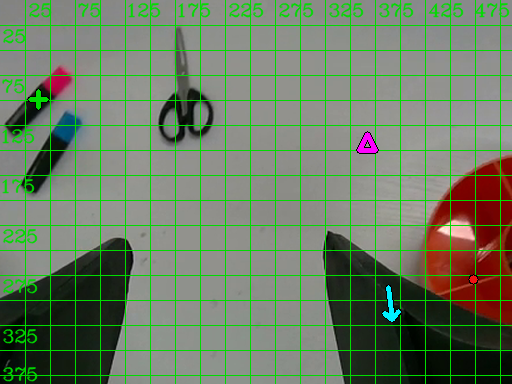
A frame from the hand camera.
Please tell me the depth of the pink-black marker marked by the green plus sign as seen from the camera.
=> about 22.2 in
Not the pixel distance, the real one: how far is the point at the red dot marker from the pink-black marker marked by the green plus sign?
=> about 20.4 in
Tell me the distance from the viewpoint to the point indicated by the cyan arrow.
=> about 3.3 in
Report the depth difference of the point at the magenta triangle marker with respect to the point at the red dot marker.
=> about 4.6 in
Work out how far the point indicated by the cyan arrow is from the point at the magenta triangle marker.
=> about 15.0 in
